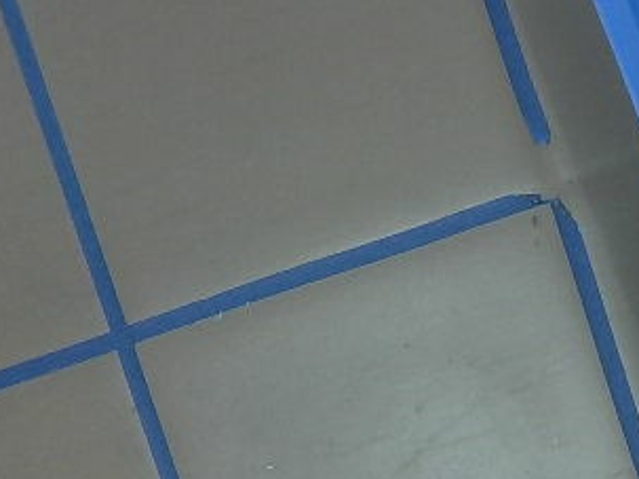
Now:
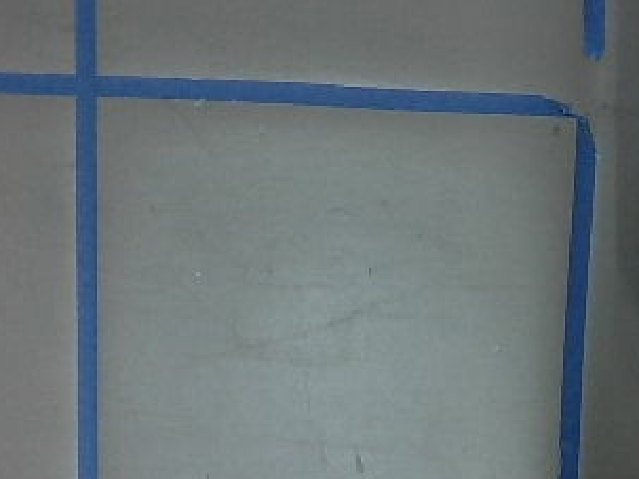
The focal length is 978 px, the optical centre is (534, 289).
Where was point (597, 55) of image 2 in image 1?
[547, 139]
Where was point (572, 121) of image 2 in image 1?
[547, 206]
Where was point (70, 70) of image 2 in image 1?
[105, 329]
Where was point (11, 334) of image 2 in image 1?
out of view
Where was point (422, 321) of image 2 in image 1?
[480, 439]
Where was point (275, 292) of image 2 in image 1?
[341, 459]
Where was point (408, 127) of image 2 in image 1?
[403, 269]
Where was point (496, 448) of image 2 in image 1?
out of view
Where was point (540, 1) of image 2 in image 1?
[477, 112]
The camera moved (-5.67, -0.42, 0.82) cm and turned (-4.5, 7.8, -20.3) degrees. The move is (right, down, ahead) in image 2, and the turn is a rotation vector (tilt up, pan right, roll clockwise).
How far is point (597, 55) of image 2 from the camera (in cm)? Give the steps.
In image 1: (547, 139)
Lens distortion: small
Corrected for the turn = (547, 139) rotated by (4.5, -7.8, 20.3) degrees = (481, 51)
Disparity in x = 481 - 597 = -116 px
Pixels from centre = 481 - 534 = -53 px
Depth = (focal length * move right - pixels from centre * move ahead) / disparity = (978 * (-5.67) - (-53) * 0.82) / (-116) = (-5545.26 - (-43.46)) / (-116) = -5501.8 / (-116) = 47.4 cm
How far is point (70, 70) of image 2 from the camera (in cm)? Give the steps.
In image 1: (105, 329)
Lens distortion: small
Corrected for the turn = (105, 329) rotated by (4.5, -7.8, 20.3) degrees = (-37, 66)
Disparity in x = -37 - 70 = -107 px
Pixels from centre = -37 - 534 = -571 px
Depth = (focal length * move right - pixels from centre * move ahead) / disparity = (978 * (-5.67) - (-571) * 0.82) / (-107) = (-5545.26 - (-468.22)) / (-107) = -5077.04 / (-107) = 47.4 cm
